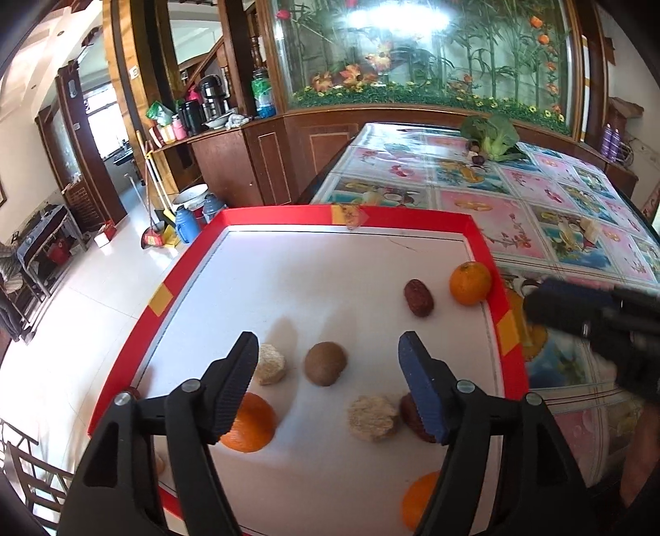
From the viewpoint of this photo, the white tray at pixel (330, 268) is 20.4 cm away.
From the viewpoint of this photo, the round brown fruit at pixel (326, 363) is 12.5 cm away.
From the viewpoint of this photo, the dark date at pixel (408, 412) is 10.7 cm away.
